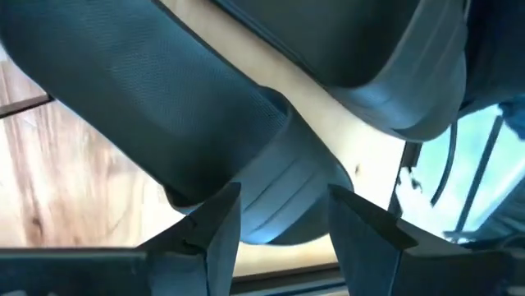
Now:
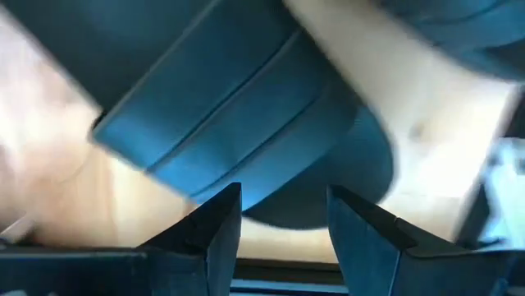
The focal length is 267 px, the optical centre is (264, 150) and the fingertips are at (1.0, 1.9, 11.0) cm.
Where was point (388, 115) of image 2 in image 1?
[341, 160]
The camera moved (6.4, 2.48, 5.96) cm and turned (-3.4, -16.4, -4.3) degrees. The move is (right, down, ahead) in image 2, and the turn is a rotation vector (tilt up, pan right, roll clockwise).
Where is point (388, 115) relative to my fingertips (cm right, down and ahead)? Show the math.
Same point in image 1: (341, 160)
Lens distortion: small
With the camera's turn undone = (341, 160) rotated by (3.4, 16.4, 4.3) degrees = (433, 154)
Parallax in x = 433 - 388 = 45 px
Pixels from centre = 433 - 264 = 169 px
Depth = (focal length × move right - pixels from centre × move ahead) / parallax = (267 × 6.4 - 169 × 5.96) / 45 = (1708.8 - 1007.24) / 45 = 701.56 / 45 = 15.6 cm
Right of the camera = (x - centre x) × depth / focal length = (388 - 264) × 15.6 / 267 = 7.2 cm
Down from the camera = (y - centre y) × depth / focal length = (115 - 150) × 15.6 / 267 = -2.0 cm
Offset = (right, down, depth) - fingertips = (7.2, -2.0, 15.6) - (1.0, 1.9, 11.0) = (6.2, -3.9, 4.6) cm
Between the fingers? no
